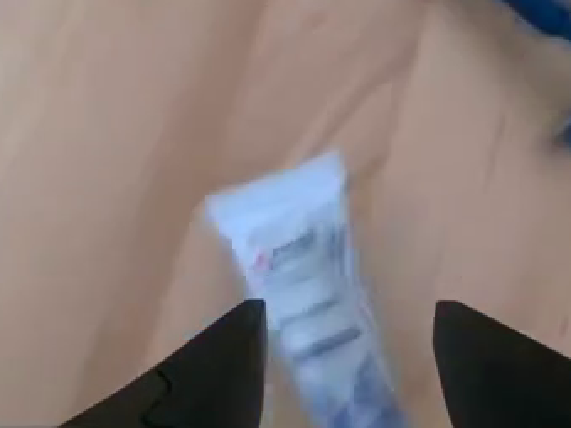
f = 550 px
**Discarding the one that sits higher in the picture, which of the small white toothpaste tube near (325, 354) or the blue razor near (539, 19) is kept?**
the small white toothpaste tube

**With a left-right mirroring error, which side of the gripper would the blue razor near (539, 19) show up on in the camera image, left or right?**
left

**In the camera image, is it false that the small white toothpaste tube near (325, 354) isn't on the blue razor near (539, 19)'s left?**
yes

